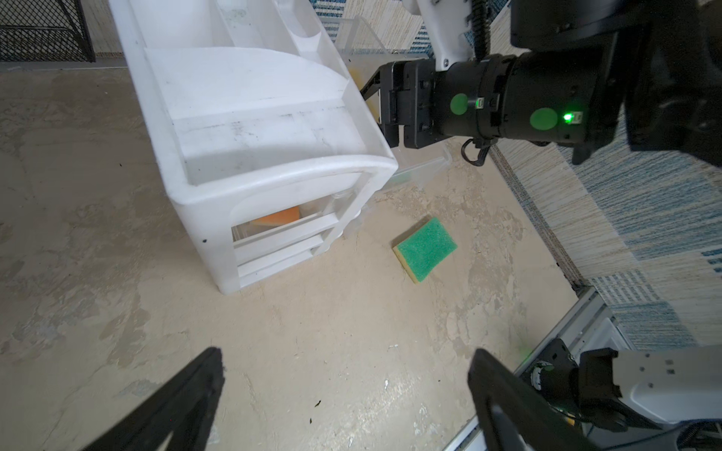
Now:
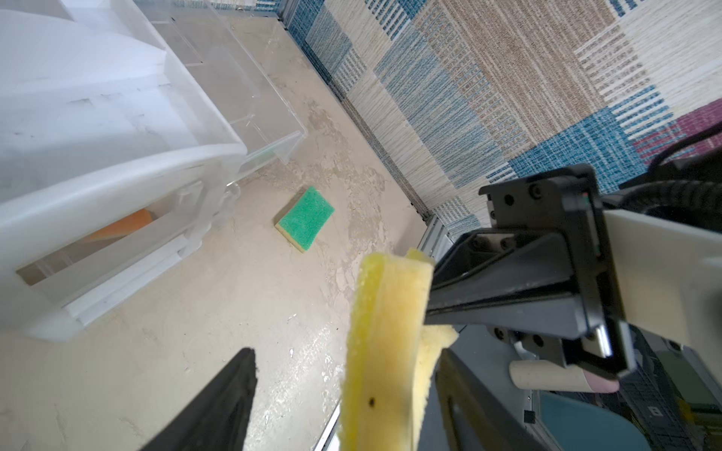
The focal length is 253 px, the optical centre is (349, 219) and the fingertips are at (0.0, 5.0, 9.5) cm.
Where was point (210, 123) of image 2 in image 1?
[369, 140]
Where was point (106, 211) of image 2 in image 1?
[291, 196]
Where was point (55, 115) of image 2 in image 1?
[271, 124]
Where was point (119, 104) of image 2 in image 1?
[308, 119]
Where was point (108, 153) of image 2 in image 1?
[299, 153]
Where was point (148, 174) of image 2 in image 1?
[327, 170]
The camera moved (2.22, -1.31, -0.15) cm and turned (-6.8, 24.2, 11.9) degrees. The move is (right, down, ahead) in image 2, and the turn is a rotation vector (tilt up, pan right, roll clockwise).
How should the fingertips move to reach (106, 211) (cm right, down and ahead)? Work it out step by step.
In image 1: (291, 196)
Lens distortion: small
Corrected for the turn = (291, 196) rotated by (6.8, -24.2, -11.9) degrees = (147, 185)
Shift in x = 147 - 106 = 41 px
Pixels from centre = 147 - 349 = -202 px
Depth = (focal length * move right - pixels from centre * move ahead) / shift = (253 * 2.22 - (-202) * (-0.15)) / 41 = (561.66 - 30.3) / 41 = 531.36 / 41 = 13.0 cm
Right of the camera = (x - centre x) * depth / focal length = (106 - 349) * 13.0 / 253 = -12.5 cm
Down from the camera = (y - centre y) * depth / focal length = (211 - 219) * 13.0 / 253 = -0.4 cm
Offset = (right, down, depth) - fingertips = (-12.5, -0.4, 13.0) - (0.0, 5.0, 9.5) = (-12.5, -5.4, 3.5) cm
Would closing now pinch that exact spot? no
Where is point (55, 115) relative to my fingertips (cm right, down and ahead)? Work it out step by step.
In image 1: (271, 124)
Lens distortion: small, but non-square pixels can throw off triangulation
Depth by eye: about 15.8 cm
Right of the camera: about -18.4 cm
Down from the camera: about -6.1 cm
Offset = (right, down, depth) - fingertips = (-18.4, -6.1, 15.8) - (0.0, 5.0, 9.5) = (-18.4, -11.1, 6.3) cm
Would closing now pinch that exact spot? no
